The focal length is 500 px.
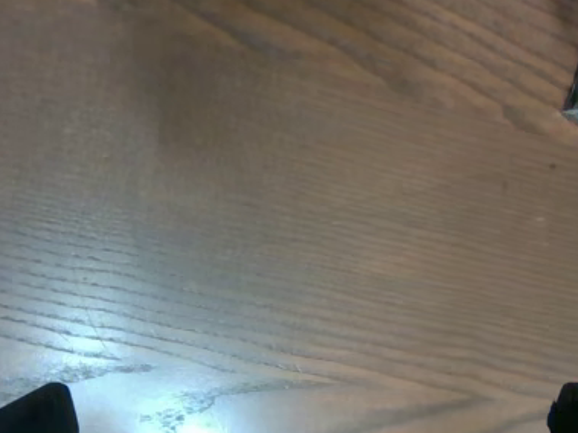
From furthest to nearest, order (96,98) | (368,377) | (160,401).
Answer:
(368,377) → (160,401) → (96,98)

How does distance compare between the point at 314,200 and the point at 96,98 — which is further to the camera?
the point at 314,200

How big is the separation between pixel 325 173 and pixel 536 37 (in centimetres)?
16.4

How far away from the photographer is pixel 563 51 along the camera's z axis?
1.042ft

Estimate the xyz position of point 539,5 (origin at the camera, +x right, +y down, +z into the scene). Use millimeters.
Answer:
(158, -134, 311)

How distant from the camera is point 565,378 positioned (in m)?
0.343

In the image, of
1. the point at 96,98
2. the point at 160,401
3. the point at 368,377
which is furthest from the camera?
the point at 368,377

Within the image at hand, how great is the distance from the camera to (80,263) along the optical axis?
0.264 meters

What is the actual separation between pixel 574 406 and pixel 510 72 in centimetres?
27.5

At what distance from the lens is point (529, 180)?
1.054 ft

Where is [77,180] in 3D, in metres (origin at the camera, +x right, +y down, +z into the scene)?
(-0.109, -0.018, 0.260)

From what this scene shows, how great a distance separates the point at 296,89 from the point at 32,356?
0.663ft

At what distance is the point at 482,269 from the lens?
1.048ft

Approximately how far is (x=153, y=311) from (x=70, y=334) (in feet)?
0.144

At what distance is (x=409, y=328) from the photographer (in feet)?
1.021

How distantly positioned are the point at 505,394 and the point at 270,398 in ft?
0.547

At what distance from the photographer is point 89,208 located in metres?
0.263

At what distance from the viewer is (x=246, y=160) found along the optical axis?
0.279 metres

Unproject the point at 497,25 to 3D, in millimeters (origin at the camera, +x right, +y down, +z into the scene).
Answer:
(130, -118, 305)

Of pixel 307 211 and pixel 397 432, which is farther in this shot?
pixel 397 432

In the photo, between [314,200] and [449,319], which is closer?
[314,200]

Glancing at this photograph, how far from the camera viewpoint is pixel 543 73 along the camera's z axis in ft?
1.036

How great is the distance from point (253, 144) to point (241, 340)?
0.113 m
